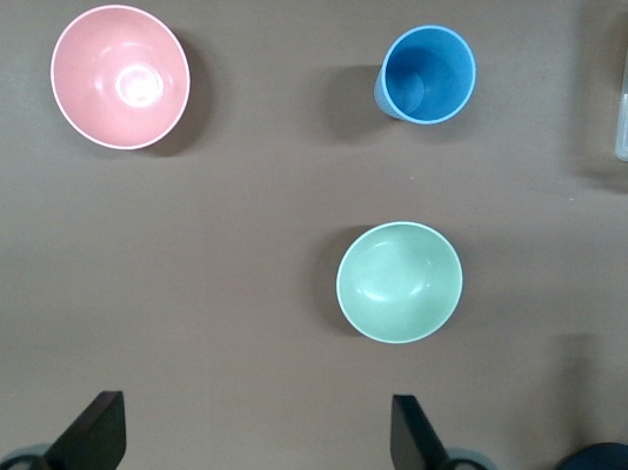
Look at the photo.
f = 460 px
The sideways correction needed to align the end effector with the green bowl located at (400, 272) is 142 millimetres right.
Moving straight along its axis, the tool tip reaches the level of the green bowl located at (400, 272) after 372 millimetres.
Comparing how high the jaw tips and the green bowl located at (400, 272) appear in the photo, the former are lower.
